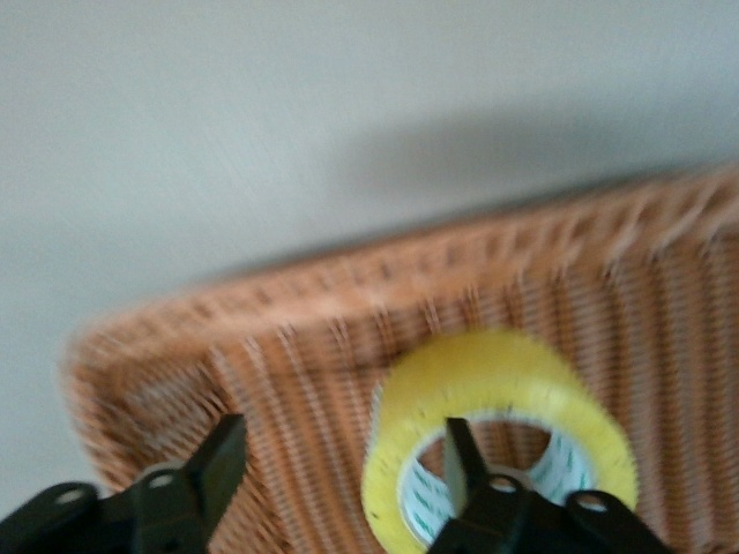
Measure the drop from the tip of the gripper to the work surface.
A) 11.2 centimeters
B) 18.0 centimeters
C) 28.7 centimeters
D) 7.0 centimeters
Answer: D)
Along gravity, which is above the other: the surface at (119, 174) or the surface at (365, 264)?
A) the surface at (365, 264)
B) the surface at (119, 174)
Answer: A)
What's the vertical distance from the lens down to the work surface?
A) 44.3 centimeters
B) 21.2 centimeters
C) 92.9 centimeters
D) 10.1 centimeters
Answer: B)
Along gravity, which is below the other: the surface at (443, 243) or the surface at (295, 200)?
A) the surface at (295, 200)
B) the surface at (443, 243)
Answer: A)
